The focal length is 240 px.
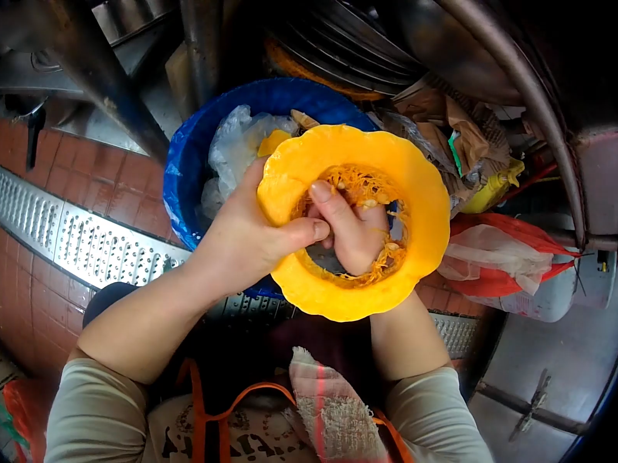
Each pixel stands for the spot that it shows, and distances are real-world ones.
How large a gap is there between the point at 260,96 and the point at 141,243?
1.603 feet

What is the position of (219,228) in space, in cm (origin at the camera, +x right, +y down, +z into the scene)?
(-6.5, -0.2, 16.5)

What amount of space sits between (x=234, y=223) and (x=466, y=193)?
1.370 feet

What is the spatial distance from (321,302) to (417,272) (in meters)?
0.081

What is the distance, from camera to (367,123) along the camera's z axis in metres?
0.320

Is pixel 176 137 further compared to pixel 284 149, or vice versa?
pixel 176 137

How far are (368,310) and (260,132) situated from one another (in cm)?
27.0

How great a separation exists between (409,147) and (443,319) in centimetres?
96.2

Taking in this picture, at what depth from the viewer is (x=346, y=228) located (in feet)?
0.590

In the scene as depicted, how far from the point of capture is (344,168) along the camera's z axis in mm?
178

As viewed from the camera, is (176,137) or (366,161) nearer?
(366,161)

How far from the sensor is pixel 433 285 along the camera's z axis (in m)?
0.797

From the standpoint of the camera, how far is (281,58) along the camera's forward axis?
293 millimetres

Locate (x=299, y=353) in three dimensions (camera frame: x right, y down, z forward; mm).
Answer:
(-8, 131, 231)

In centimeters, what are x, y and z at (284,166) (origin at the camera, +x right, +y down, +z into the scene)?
(-1.8, -4.8, 17.3)

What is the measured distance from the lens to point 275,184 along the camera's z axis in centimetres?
17.7

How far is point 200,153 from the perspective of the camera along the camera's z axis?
277 mm

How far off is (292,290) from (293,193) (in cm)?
7.9

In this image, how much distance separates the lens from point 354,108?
0.312m

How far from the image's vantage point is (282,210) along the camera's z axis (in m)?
0.182
